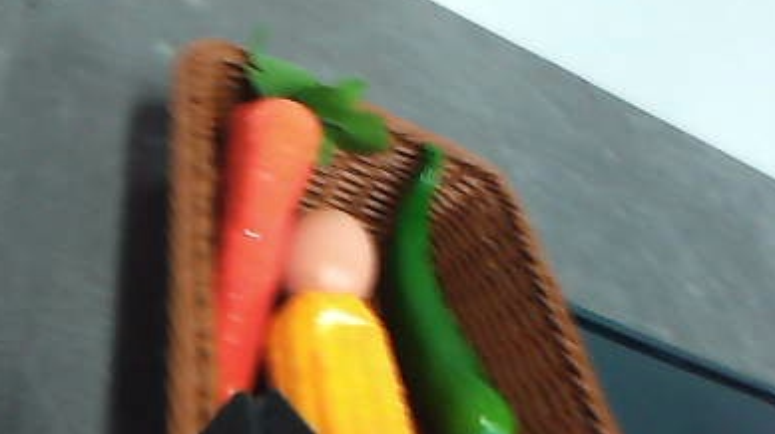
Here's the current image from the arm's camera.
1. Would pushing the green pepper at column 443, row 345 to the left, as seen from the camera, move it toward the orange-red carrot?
yes
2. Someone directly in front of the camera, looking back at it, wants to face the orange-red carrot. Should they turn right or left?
right
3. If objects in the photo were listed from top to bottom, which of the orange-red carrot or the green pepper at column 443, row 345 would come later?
the green pepper
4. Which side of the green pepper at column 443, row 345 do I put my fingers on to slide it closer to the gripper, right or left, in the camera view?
right
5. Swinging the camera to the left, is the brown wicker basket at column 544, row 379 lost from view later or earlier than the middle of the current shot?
earlier
